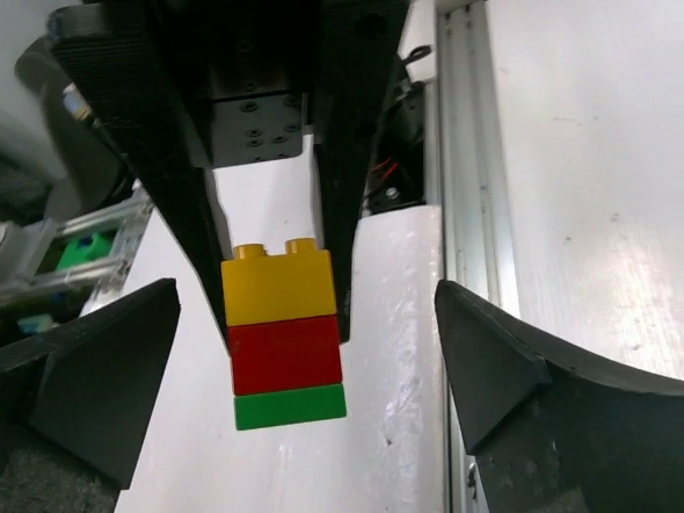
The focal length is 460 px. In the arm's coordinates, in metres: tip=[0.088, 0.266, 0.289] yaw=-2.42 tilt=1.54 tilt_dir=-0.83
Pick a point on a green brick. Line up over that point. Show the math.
Green brick: pixel (311, 403)
Spot straight below the gripper: (305, 289)
Gap right in the image ≈ 0.002 m
Gap up in the image ≈ -0.036 m
Image right, in the arm's axes = (cos(yaw), sin(yaw)) = (cos(-2.42), sin(-2.42)) = (-0.751, -0.661)
Image up, in the arm's axes = (-sin(yaw), cos(yaw)) = (0.661, -0.751)
Move = gap right · image right + gap up · image up = 0.002 · (-0.751, -0.661) + (-0.036) · (0.661, -0.751) = (-0.025, 0.026) m
New position = tip + move = (0.088, 0.266) + (-0.025, 0.026) = (0.063, 0.292) m
Distance to move = √((-0.025)² + 0.026²) = 0.036 m
Lined up already (within 0.02 m)? 0.036 ≥ 0.02, so no
